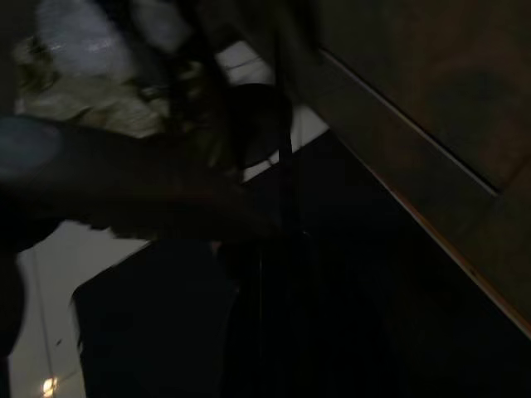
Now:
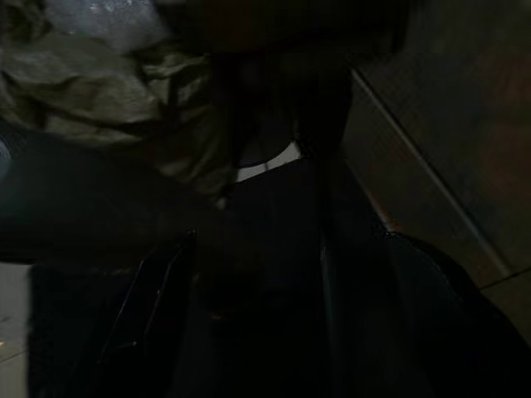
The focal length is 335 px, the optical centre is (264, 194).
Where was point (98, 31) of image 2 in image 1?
[99, 67]
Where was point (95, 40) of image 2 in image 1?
[98, 76]
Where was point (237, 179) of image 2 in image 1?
[244, 179]
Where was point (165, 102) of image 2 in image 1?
[167, 116]
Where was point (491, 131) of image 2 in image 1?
[440, 66]
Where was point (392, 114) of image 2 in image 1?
[364, 80]
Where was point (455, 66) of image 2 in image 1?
[399, 21]
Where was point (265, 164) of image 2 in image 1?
[268, 160]
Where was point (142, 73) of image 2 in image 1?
[142, 95]
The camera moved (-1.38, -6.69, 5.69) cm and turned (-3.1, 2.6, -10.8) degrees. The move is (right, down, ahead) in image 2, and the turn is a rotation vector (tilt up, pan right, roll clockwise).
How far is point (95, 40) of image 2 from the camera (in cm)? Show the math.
In image 1: (98, 76)
Lens distortion: small
Without the rotation = (98, 76) rotated by (3.1, -2.6, 10.8) degrees = (103, 20)
Shift in y = 20 - 40 = -20 px
Pixels from centre = 20 - 194 = -174 px
Depth = (focal length * move down - pixels from centre * move ahead) / shift = (335 * (-6.69) - (-174) * 5.69) / (-20) = (-2241.15 - (-990.06)) / (-20) = -1251.09 / (-20) = 62.6 cm
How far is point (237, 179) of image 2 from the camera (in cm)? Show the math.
In image 1: (244, 179)
Lens distortion: small
Without the rotation = (244, 179) rotated by (3.1, -2.6, 10.8) degrees = (234, 156)
Shift in y = 156 - 179 = -23 px
Pixels from centre = 156 - 194 = -38 px
Depth = (focal length * move down - pixels from centre * move ahead) / shift = (335 * (-6.69) - (-38) * 5.69) / (-23) = (-2241.15 - (-216.22)) / (-23) = -2024.93 / (-23) = 88.0 cm
